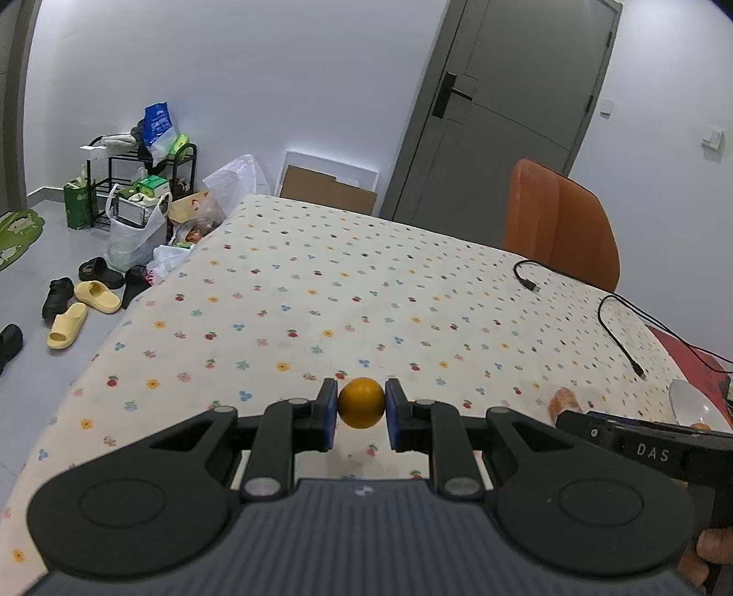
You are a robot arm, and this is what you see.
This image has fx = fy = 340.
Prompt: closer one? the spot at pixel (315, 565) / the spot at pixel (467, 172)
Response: the spot at pixel (315, 565)

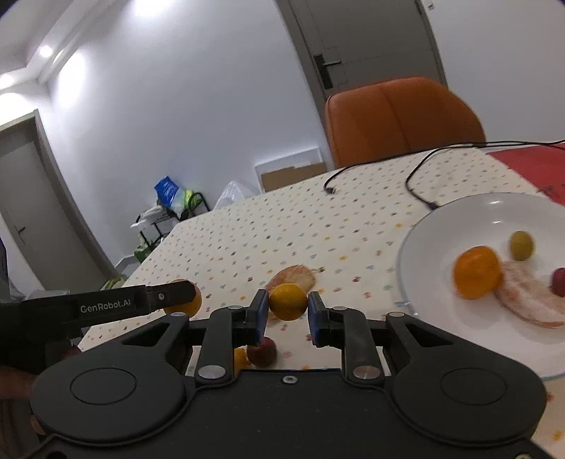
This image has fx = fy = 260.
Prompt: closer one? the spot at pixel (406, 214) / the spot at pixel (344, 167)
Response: the spot at pixel (406, 214)

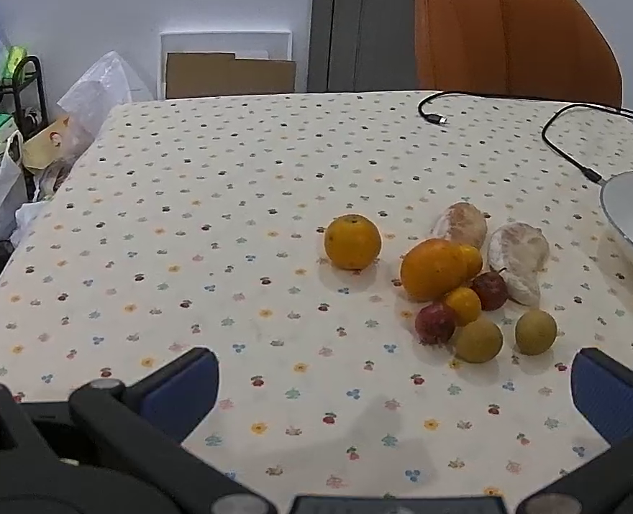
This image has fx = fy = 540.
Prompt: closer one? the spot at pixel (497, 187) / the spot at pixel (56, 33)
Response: the spot at pixel (497, 187)

